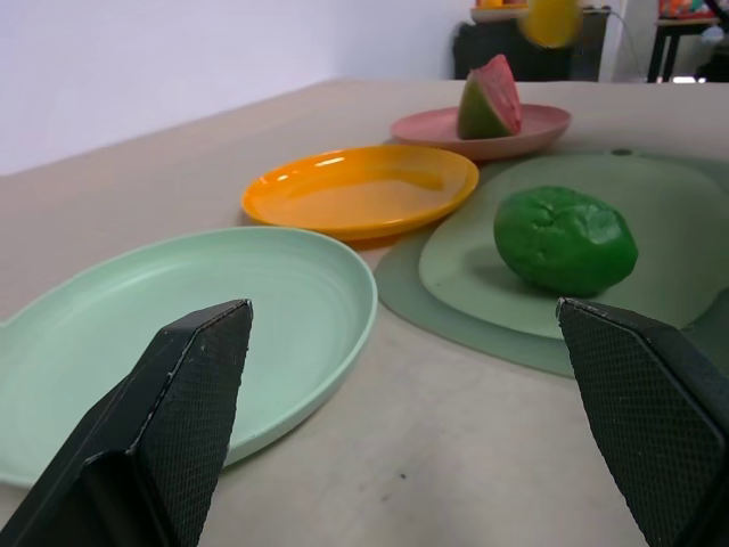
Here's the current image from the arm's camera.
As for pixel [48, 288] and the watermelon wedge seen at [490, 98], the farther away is the watermelon wedge seen at [490, 98].
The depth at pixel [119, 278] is 27.9 centimeters.
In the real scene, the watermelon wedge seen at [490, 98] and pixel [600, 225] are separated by 25.6 centimeters, point to point.
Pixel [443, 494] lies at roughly 14.8 centimeters from the camera.
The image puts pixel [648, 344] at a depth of 7.1 centimeters.
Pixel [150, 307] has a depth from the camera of 26.2 centimeters.
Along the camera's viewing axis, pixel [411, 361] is 20.5 centimeters out.
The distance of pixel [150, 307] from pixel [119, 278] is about 3.7 centimeters.
